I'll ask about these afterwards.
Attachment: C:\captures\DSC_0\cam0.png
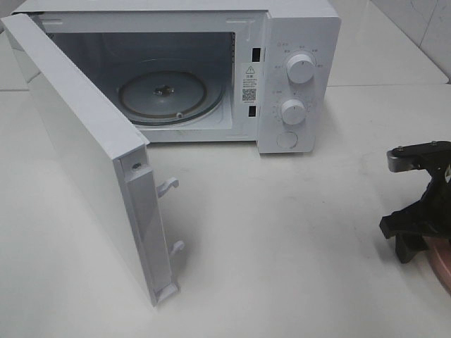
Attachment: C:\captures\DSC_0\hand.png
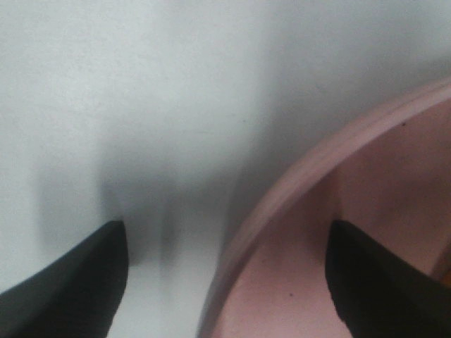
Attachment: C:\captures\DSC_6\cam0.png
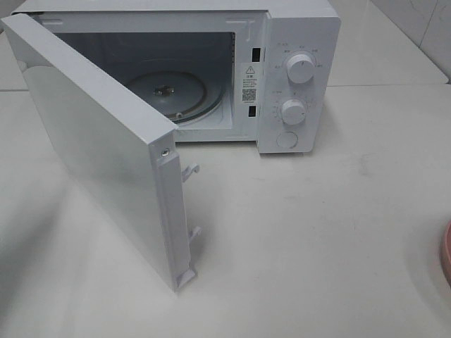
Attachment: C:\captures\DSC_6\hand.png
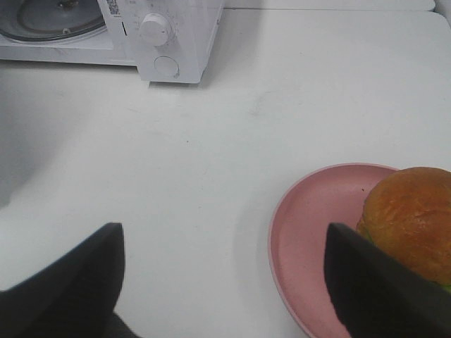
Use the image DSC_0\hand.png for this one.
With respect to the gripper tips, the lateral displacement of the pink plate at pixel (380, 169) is 5.1 cm right.
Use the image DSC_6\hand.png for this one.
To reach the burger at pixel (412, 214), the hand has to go right.
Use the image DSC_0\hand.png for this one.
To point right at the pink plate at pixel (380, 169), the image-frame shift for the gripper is up.
